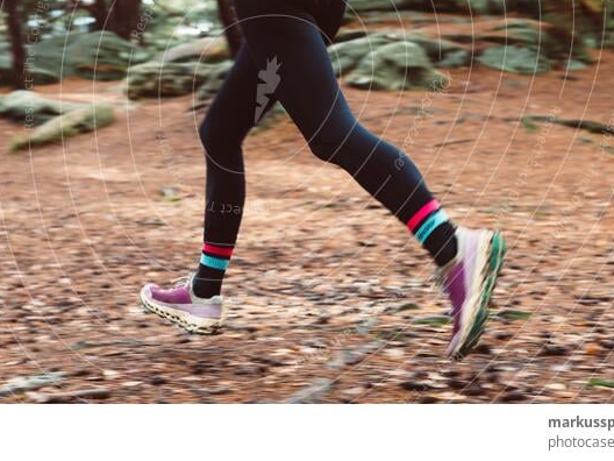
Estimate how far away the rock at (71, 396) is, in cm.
267.8
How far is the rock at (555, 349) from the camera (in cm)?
289.8
